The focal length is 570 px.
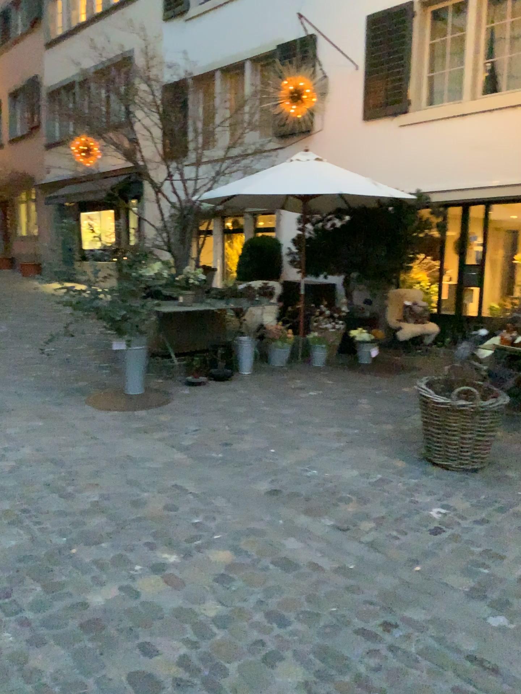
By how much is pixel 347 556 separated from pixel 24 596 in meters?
1.36

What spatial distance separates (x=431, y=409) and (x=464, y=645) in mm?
1804

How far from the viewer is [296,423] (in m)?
4.48

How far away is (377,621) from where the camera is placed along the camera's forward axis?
6.99 feet

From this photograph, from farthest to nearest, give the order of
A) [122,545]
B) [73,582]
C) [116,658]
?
[122,545] > [73,582] > [116,658]

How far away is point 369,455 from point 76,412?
2248 mm

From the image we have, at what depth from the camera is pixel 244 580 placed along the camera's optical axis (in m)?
2.33

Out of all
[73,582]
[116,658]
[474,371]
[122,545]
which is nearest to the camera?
[116,658]

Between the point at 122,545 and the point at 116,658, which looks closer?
the point at 116,658

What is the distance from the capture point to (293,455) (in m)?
3.82

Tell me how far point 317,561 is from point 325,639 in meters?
0.54

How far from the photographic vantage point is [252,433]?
13.8 feet

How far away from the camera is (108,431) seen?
4.09 metres

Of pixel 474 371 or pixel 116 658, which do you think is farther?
pixel 474 371

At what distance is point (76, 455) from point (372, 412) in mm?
2453

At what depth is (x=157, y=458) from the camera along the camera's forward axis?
3.64m

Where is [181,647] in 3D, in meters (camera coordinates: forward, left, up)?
(1.91, 0.26, -1.03)

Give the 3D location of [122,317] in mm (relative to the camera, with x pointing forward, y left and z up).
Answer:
(4695, 1121, 181)

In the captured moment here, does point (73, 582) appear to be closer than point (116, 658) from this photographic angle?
No

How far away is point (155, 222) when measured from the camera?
4789 mm

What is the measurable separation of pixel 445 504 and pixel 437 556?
0.60 meters

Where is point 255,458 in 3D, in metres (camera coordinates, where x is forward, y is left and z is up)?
(3.75, 0.03, -0.77)

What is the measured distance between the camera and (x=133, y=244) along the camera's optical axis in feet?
16.2
